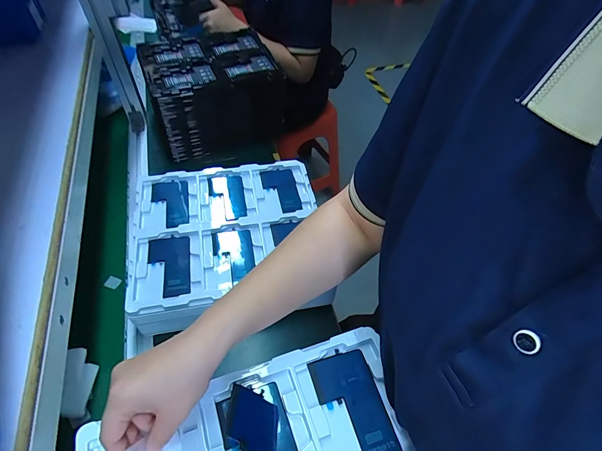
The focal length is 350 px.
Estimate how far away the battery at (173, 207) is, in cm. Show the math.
Edge pixels: (172, 179), (172, 228)
Real size ~ 8.9 cm
Size in the image = 228 - 179 = 49 px
Distance = focal length * real size / size in the image = 350 * 8.9 / 49 = 63.6 cm
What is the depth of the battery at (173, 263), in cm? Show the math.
Edge pixels: (168, 237), (168, 298)
Real size ~ 9.6 cm
Size in the image = 298 - 237 = 61 px
Distance = focal length * real size / size in the image = 350 * 9.6 / 61 = 55.1 cm
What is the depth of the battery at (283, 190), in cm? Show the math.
Edge pixels: (275, 169), (288, 213)
Real size ~ 8.8 cm
Size in the image = sqrt((288 - 275)**2 + (213 - 169)**2) = 46 px
Distance = focal length * real size / size in the image = 350 * 8.8 / 46 = 67.0 cm
